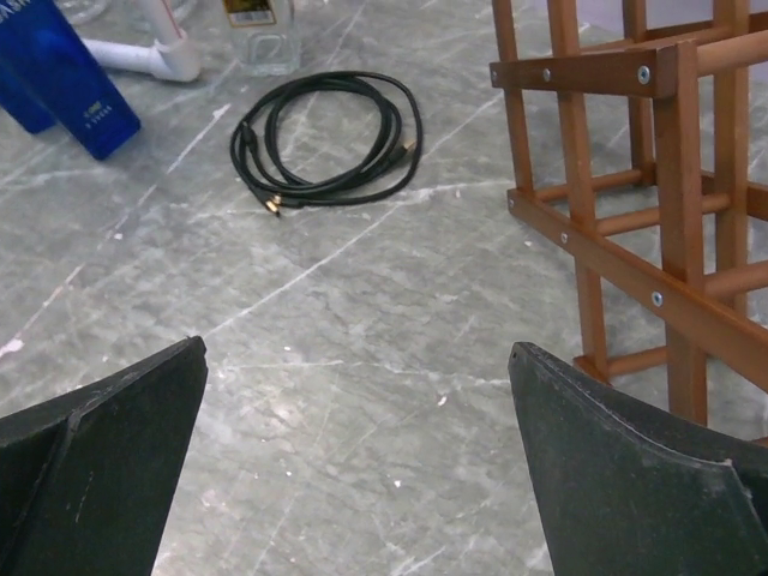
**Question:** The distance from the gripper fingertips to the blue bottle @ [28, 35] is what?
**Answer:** 432 millimeters

